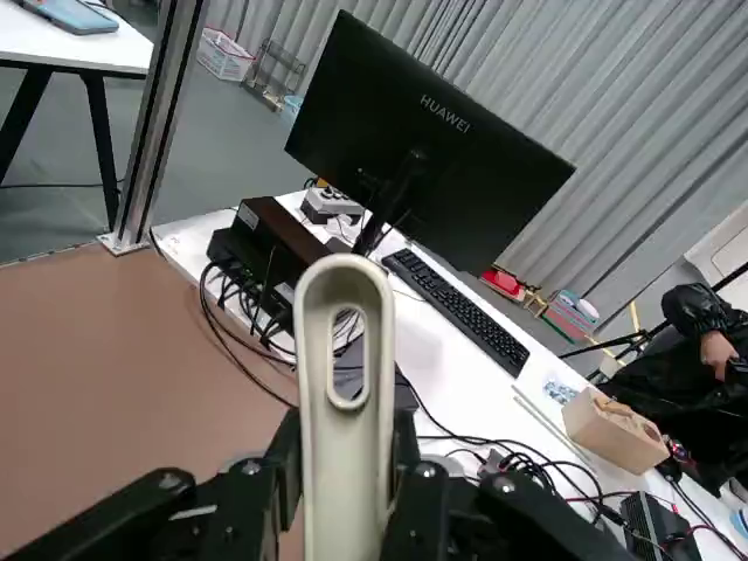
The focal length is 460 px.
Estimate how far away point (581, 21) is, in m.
2.932
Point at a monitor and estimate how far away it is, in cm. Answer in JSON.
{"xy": [421, 140], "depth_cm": 89.2}
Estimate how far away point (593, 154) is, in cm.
321.1
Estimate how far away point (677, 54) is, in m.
2.837
